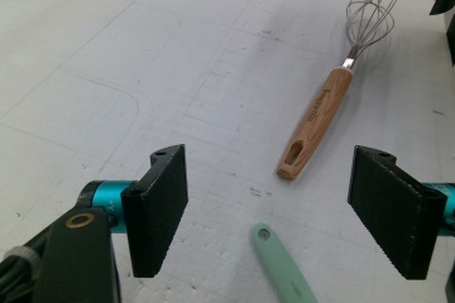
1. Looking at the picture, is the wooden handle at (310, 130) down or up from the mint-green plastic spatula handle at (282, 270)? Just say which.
up
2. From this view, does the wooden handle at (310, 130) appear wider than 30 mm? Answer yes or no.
no
